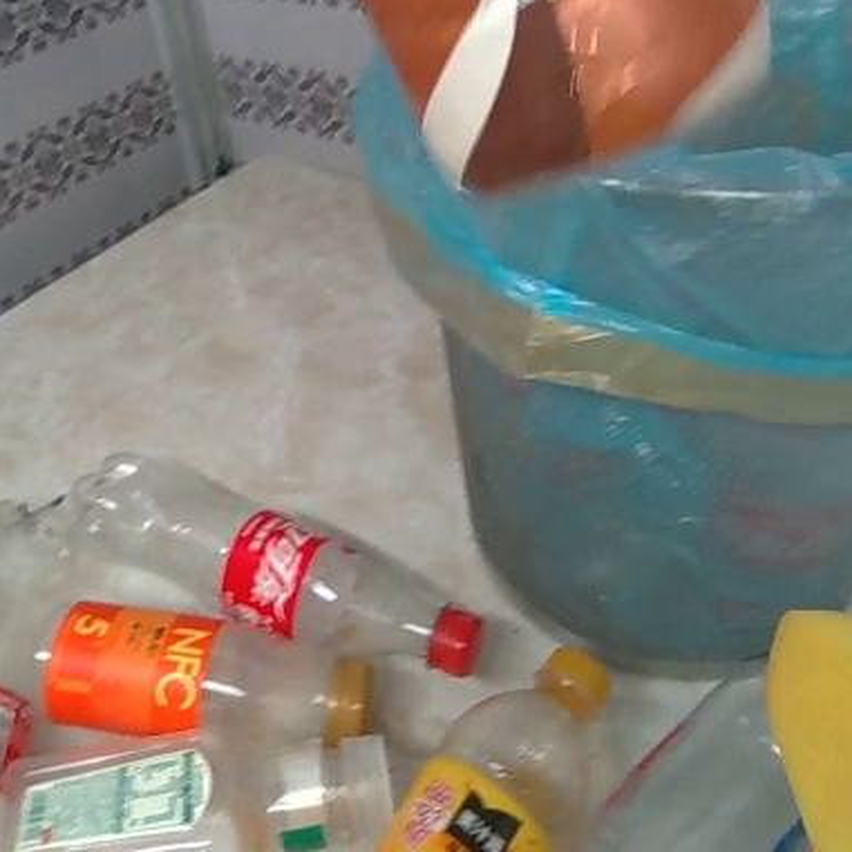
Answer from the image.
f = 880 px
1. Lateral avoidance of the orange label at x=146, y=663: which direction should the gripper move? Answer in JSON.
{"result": "right"}
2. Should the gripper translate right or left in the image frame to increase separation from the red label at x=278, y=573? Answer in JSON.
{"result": "right"}
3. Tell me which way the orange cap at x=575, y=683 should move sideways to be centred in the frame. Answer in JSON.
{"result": "left"}
